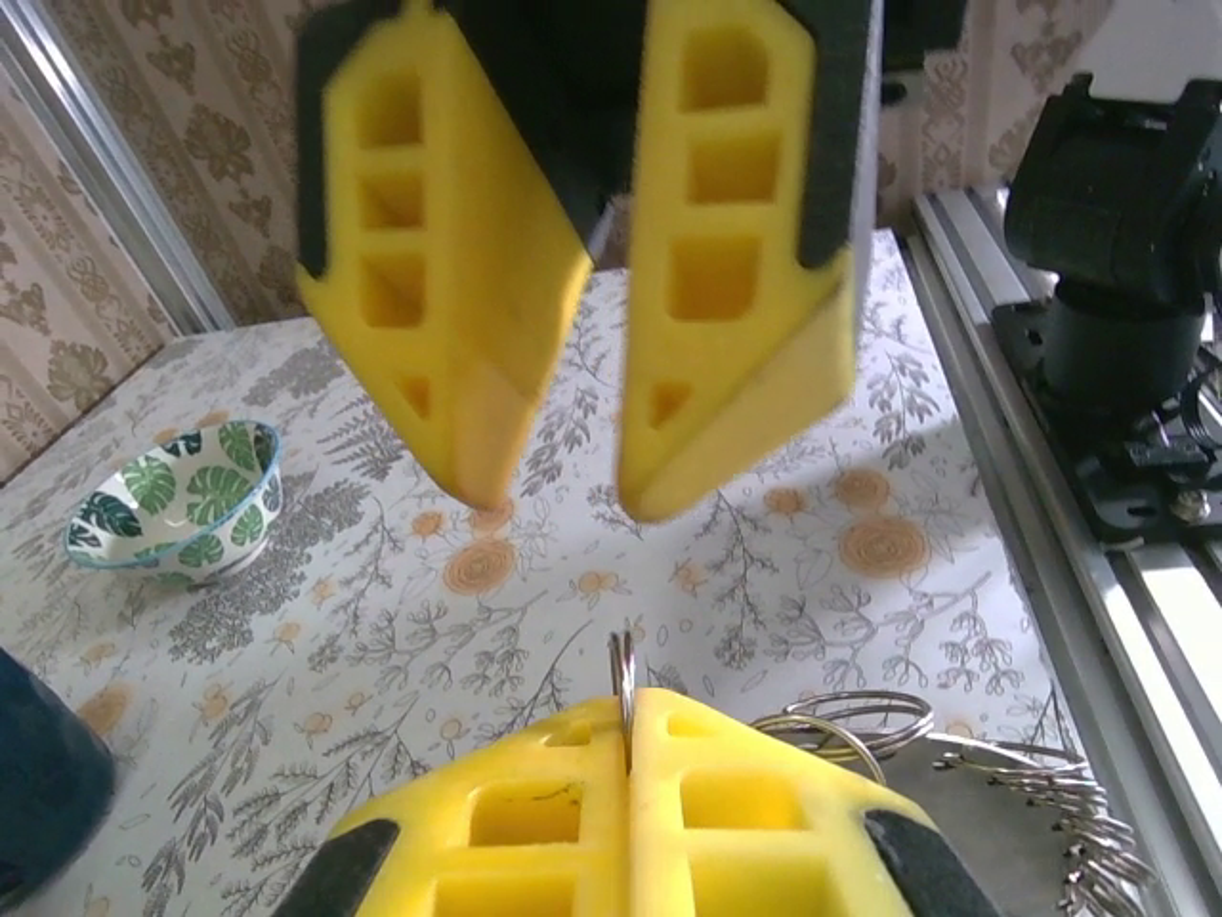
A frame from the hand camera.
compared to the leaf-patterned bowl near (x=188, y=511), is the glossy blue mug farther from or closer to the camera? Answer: Closer
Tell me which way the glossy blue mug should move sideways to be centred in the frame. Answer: Right
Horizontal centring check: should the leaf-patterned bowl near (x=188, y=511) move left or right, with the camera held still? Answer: Right
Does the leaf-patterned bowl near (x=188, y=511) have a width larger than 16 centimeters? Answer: No
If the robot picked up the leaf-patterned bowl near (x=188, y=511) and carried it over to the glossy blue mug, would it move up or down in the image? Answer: Down
